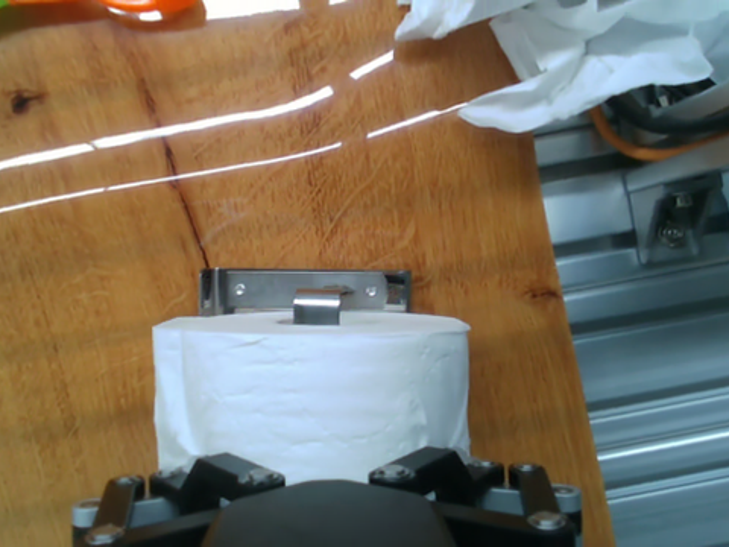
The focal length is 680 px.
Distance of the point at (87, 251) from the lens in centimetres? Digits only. 33.3
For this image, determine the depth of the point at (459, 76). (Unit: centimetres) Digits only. 34.1
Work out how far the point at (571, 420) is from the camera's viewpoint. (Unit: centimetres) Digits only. 34.3
